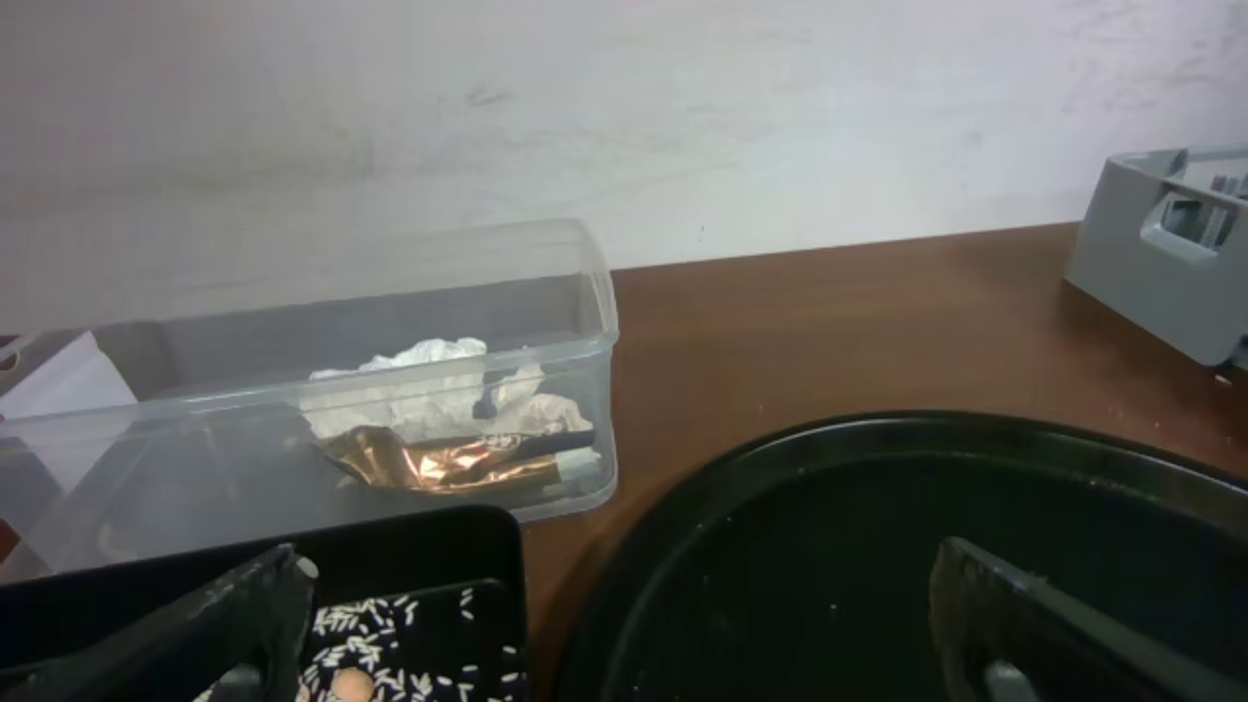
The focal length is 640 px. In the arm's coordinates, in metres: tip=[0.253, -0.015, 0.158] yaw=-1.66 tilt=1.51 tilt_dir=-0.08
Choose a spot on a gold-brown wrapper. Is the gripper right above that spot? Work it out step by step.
Gold-brown wrapper: at (439, 459)
Where the gripper would land: below the image
Gap right in the image ≈ -0.103 m
Gap up in the image ≈ 0.186 m
Image right, in the arm's axes = (cos(yaw), sin(yaw)) = (cos(-1.66), sin(-1.66)) = (-0.089, -0.996)
Image up, in the arm's axes = (-sin(yaw), cos(yaw)) = (0.996, -0.089)
Move = gap right · image right + gap up · image up = -0.103 · (-0.089, -0.996) + 0.186 · (0.996, -0.089) = (0.194, 0.086) m
New position = tip + move = (0.253, -0.015) + (0.194, 0.086) = (0.447, 0.071) m
Length of the move = √(0.194² + 0.086²) = 0.212 m
Lined up (within 0.02 m)? 0.212 ≥ 0.02, so no
